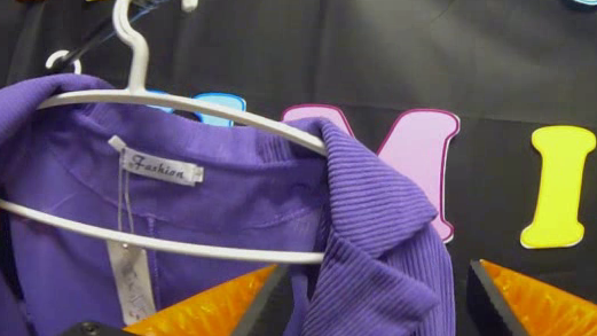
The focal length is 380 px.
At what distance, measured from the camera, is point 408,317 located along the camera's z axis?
0.624 feet

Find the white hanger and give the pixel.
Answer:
(180, 104)

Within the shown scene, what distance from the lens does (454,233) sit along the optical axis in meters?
0.647

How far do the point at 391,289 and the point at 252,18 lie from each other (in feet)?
2.321

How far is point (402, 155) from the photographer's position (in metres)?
0.661

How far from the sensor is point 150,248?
210 millimetres

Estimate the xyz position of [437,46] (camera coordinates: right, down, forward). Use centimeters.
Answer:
(27.0, -26.9, 64.5)

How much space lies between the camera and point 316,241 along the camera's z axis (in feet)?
0.707

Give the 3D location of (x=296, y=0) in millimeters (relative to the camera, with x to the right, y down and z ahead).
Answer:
(-18, -400, 708)

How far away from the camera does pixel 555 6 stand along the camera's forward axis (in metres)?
0.576

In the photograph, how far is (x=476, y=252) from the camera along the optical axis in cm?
63.8

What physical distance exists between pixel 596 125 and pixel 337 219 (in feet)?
2.299

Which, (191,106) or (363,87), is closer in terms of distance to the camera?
(191,106)

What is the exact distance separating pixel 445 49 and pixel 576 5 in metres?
0.362

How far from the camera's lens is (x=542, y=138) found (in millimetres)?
595

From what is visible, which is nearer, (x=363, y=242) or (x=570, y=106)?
(x=363, y=242)

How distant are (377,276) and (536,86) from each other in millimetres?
638
